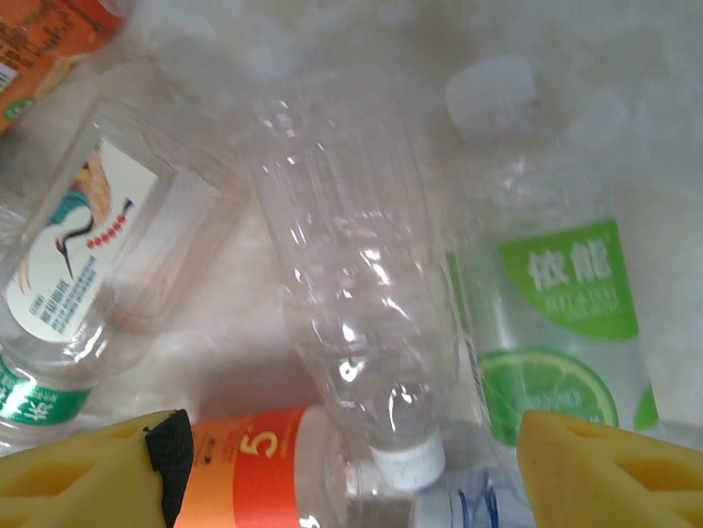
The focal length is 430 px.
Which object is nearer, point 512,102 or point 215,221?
point 512,102

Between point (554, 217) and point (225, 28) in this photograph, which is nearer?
point (554, 217)

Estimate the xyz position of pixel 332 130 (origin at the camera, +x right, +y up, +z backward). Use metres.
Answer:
(-0.006, 0.045, -0.141)

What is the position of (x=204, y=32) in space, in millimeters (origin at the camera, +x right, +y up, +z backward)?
(-71, 114, -208)

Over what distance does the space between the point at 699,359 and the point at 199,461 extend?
0.716ft

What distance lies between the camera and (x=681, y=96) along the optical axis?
0.187 meters

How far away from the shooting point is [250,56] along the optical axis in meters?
0.206

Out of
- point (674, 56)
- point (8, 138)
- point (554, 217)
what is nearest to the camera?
point (554, 217)

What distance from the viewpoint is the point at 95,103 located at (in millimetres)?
215

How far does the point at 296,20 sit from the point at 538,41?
0.367 ft

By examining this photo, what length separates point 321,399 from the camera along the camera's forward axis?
210 millimetres

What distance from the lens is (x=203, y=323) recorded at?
0.704ft

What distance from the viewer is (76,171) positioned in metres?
0.154

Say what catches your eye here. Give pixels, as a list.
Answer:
- clear bottle (352, 297)

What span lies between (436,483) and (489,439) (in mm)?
31

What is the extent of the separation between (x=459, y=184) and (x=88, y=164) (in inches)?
5.94

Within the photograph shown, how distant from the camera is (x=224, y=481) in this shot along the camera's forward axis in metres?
0.156

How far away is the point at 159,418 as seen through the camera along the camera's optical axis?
8.5cm
